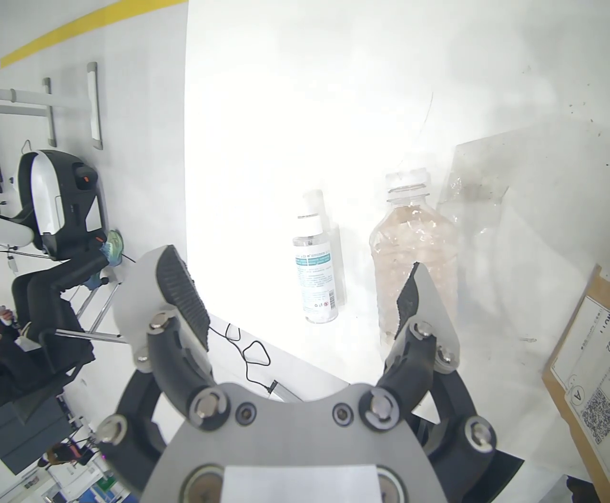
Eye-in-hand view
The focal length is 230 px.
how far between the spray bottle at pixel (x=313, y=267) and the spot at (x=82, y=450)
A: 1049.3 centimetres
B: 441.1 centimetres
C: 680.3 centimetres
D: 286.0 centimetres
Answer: C
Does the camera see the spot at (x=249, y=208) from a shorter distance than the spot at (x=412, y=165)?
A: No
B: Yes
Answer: A
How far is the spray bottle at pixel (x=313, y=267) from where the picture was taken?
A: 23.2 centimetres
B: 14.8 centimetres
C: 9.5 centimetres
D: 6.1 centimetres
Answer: A
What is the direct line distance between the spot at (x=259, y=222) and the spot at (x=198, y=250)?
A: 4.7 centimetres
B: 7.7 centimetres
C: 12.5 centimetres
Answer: C
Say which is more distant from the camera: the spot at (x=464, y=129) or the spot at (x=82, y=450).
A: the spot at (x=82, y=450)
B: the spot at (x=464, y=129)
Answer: A
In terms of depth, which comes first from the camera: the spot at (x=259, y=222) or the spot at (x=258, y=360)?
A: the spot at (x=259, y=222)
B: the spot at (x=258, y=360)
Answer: A
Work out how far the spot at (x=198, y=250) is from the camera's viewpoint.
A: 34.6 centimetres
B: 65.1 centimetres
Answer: A
